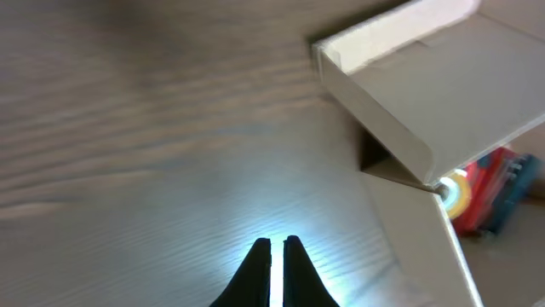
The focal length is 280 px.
Prompt: Estimate the distance between the camera and the surface at column 88, row 43. In mm, please. Answer in JSON.
Response: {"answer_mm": 221}

Prompt: What distance separates the surface at column 21, row 17 from the camera in mm? Answer in JSON.
Response: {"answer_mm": 209}

Prompt: The surface at column 88, row 43 and the surface at column 226, row 250: distance in mm? Answer in JSON.
Response: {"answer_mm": 212}

Prompt: How far back from the lens is the surface at column 226, row 250 in mm? Answer in JSON.
Response: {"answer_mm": 261}

Prompt: Estimate how far from the lens the surface at column 500, row 167 is. In mm, please. Answer in JSON.
Response: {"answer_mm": 300}

Prompt: If you measured straight from the surface at column 213, row 26 to the surface at column 73, row 195 with a ruler, what would you get in mm? Answer in JSON.
Response: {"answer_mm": 185}

